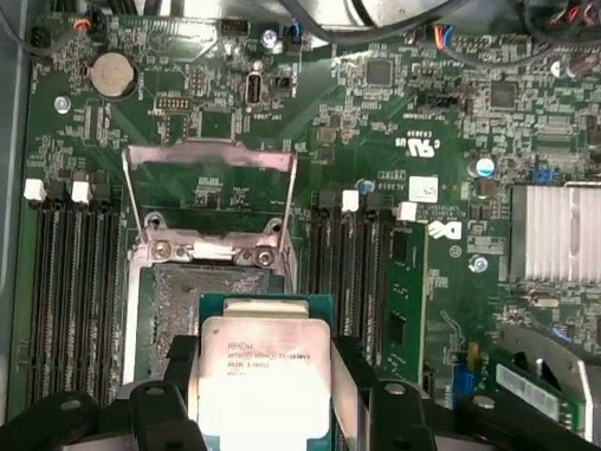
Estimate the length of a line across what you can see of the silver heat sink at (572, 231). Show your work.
Real size: about 4.0 cm
Edge pixels: (571, 281), (573, 189)
Size in pixels = sqrt((573 - 571)^2 + (281 - 189)^2) = 92 px
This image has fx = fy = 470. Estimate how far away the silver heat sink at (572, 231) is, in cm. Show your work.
Distance from the camera = focal length * real size / size in pixels = 470 * 4.0 / 92 = 20.4 cm
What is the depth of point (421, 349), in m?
0.18
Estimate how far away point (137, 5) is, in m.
0.24
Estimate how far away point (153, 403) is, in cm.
10.1
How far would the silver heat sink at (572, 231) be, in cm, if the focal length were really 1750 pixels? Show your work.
Distance from the camera = focal length * real size / size in pixels = 1750 * 4.0 / 92 = 76.1 cm
